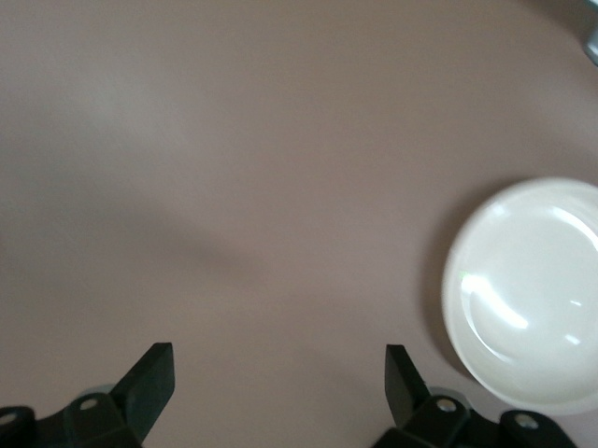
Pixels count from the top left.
[request] At what distance from the camera does the spot at pixel 463,280 appear, in cm? Round it. Leave out the unit.
[reply] 31
[request] Is a cream plate visible?
[reply] Yes.
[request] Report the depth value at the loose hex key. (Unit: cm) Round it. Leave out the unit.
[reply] No loose hex key visible.
